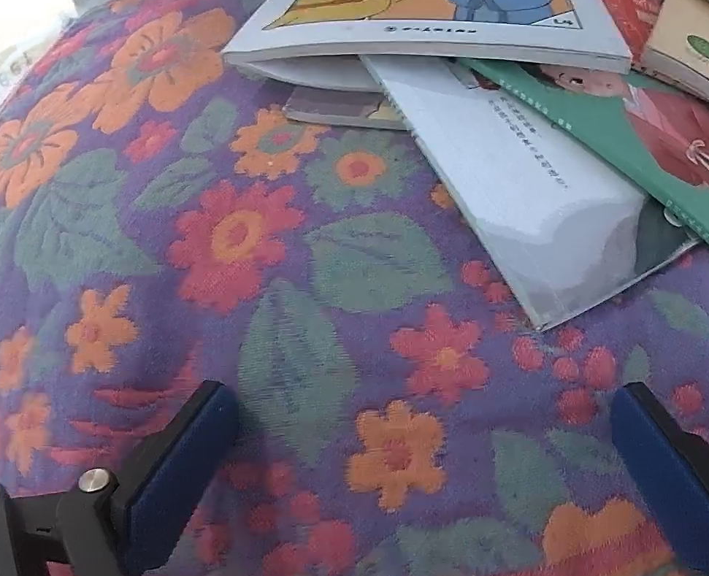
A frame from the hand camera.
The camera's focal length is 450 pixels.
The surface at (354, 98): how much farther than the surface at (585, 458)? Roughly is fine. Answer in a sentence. I'd say 78 mm.
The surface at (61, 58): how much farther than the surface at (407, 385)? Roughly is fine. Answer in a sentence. I'd say 149 mm.
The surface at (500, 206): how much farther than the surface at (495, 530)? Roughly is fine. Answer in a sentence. I'd say 38 mm.
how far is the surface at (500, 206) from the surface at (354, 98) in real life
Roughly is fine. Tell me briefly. Just about 82 mm.
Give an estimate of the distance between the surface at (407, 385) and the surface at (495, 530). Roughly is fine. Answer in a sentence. I'd say 42 mm.
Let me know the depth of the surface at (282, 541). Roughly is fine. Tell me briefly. Close to 93 mm.
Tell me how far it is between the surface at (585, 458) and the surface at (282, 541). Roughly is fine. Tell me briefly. Best guess: 74 mm.
